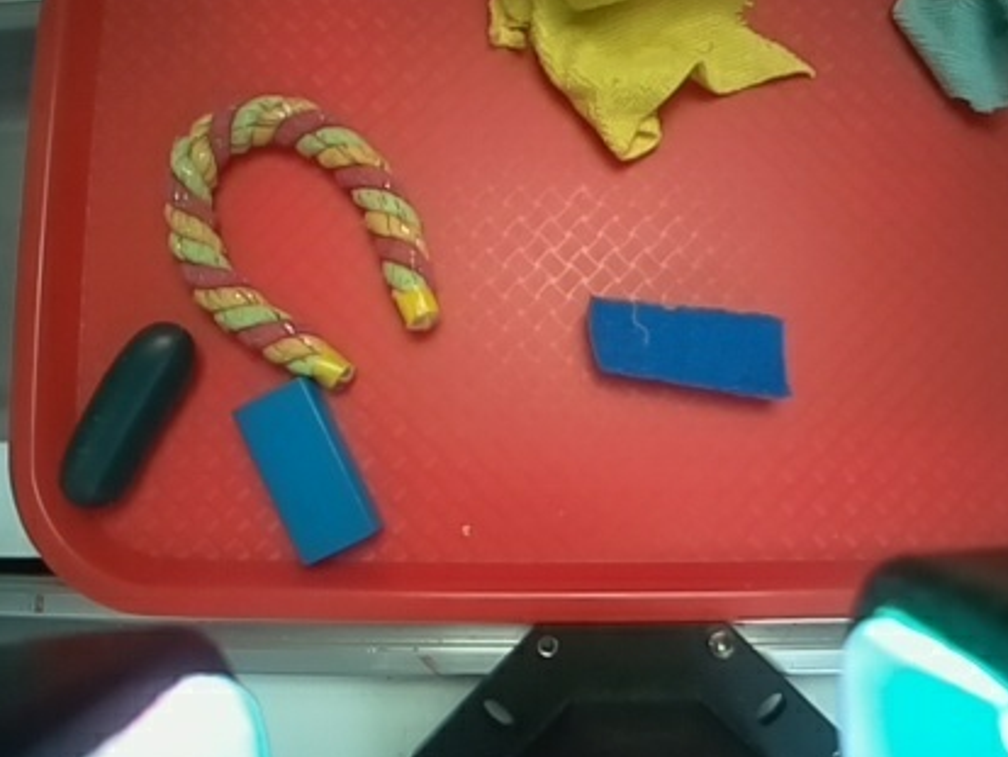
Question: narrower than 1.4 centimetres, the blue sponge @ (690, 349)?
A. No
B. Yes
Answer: A

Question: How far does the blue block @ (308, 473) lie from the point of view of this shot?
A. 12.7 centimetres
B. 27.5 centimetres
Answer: B

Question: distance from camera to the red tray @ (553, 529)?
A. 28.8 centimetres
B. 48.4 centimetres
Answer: A

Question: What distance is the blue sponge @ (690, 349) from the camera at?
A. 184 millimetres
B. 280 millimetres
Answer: B

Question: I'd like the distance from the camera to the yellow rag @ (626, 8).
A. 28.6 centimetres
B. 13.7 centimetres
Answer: A

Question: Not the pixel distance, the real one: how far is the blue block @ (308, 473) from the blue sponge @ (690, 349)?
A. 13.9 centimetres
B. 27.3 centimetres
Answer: A

